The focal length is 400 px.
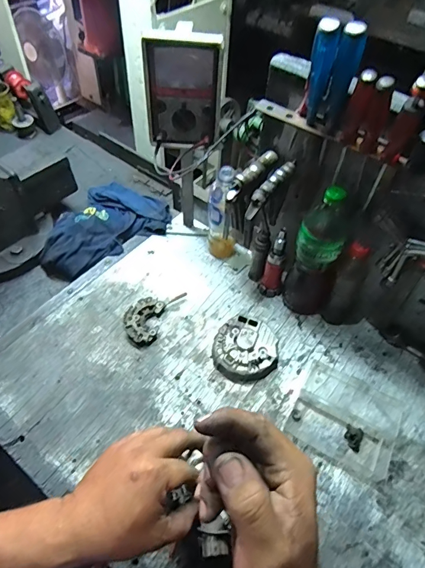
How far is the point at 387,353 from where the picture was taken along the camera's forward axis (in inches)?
29.20

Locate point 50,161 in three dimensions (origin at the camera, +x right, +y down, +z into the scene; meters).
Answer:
(-0.355, -0.268, 0.882)

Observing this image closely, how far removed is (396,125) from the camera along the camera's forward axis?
0.47 metres

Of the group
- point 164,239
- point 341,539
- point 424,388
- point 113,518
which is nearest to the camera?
point 113,518

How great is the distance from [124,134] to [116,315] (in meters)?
1.08

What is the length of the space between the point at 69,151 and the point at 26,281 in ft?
1.58

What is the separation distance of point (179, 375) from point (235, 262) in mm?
286

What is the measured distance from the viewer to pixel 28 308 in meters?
0.82

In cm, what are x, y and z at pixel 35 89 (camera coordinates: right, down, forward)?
(-48.1, -52.8, 109.2)

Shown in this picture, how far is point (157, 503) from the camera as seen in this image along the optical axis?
37.3 centimetres

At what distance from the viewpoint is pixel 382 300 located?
723mm

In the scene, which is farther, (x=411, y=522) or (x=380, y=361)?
(x=380, y=361)

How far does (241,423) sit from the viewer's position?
281 millimetres

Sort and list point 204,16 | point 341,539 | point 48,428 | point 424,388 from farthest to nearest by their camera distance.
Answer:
point 204,16 > point 424,388 > point 48,428 > point 341,539

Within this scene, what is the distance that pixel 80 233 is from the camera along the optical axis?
88.5 centimetres

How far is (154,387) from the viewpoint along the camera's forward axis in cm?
68.5

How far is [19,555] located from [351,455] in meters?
0.47

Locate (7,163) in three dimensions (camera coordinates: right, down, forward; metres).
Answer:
(-0.438, -0.258, 0.863)

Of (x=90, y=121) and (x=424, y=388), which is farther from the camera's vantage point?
(x=90, y=121)

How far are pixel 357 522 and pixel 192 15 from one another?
45.59 inches

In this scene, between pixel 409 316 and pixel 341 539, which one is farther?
pixel 409 316

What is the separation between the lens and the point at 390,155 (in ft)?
1.68

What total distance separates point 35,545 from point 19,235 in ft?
2.21
